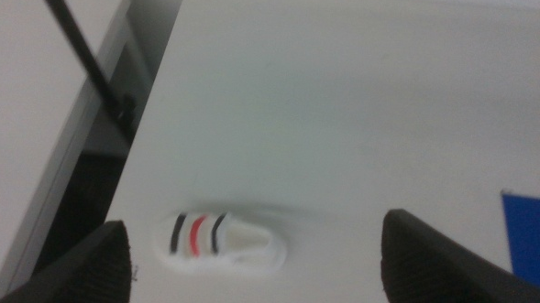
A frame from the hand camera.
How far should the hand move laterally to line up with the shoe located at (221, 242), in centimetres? Estimate: 2.6 cm to the left.
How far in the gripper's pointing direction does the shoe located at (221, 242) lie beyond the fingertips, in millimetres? Still 216 mm.
